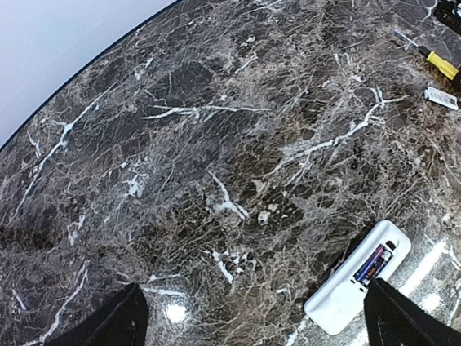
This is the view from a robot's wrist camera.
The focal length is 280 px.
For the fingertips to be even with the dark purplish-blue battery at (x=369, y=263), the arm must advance 124 millimetres.
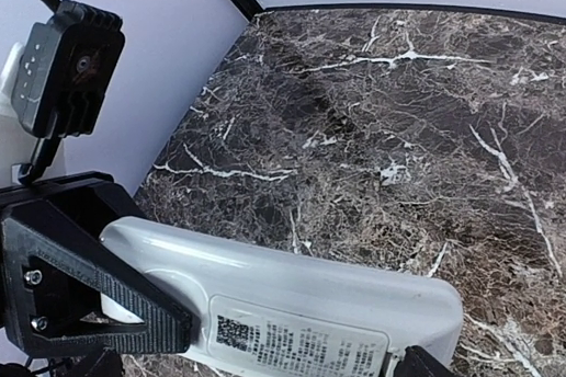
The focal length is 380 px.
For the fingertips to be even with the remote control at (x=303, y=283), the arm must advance 21 millimetres.
